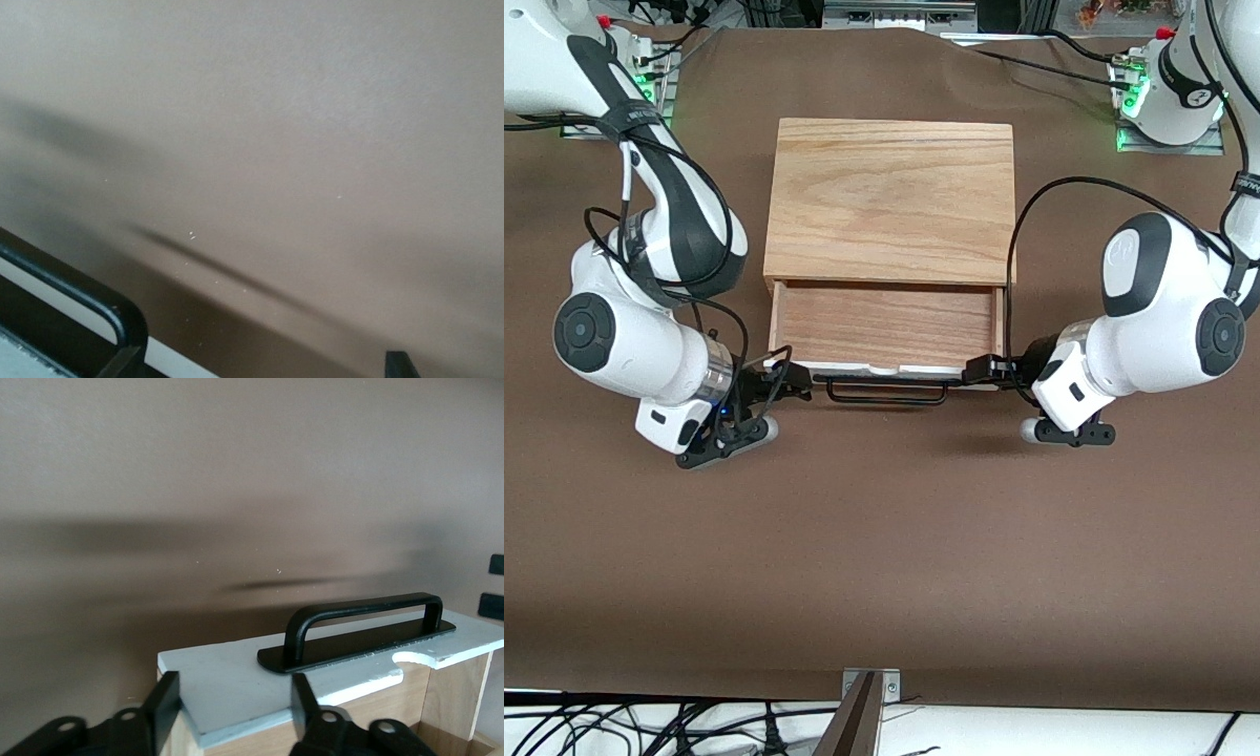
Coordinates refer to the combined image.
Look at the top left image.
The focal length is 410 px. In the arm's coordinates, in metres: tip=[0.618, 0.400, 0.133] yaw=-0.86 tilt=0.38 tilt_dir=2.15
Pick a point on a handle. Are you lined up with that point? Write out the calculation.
Handle: at (51, 283)
Where the gripper would land: (346, 284)
Error right in the picture ≈ -0.098 m
Error up in the picture ≈ 0.027 m
Picture right, in the arm's axes = (cos(yaw), sin(yaw)) = (cos(-0.86), sin(-0.86)) = (0.652, -0.758)
Picture up, in the arm's axes = (-sin(yaw), cos(yaw)) = (0.758, 0.652)
Move = error right * picture right + error up * picture up = -0.098 * (0.652, -0.758) + 0.027 * (0.758, 0.652) = (-0.043, 0.092) m
Target = tip + move = (0.618, 0.400) + (-0.043, 0.092) = (0.575, 0.492) m
Length of the move = sqrt((-0.043)^2 + 0.092^2) = 0.102 m
Lined up (within 0.02 m)? 0.102 >= 0.02, so no
